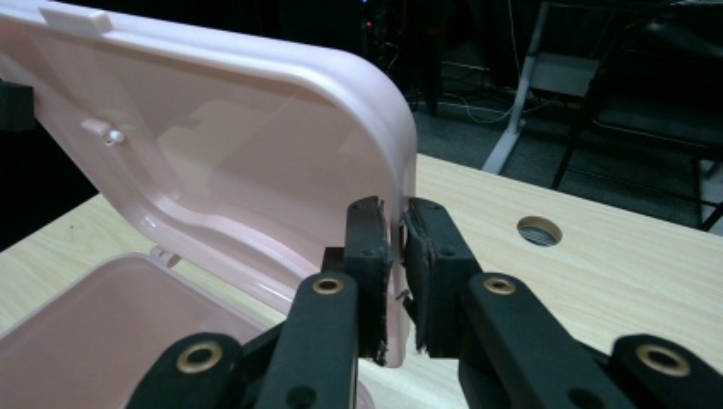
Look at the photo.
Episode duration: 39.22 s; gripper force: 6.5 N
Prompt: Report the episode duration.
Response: 39.22 s

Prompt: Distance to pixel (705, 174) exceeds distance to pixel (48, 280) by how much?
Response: By about 1.026 m.

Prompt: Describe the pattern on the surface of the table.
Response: Light wood grain

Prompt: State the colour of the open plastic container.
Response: The open plastic container is pale pink.

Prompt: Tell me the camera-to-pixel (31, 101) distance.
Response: Its depth is about 0.191 m.

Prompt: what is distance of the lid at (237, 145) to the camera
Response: 0.177 m, roughly.

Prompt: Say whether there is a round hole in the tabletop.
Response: Yes, there is a round hole in the tabletop.

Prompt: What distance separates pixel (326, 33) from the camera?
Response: Its depth is about 1.500 m.

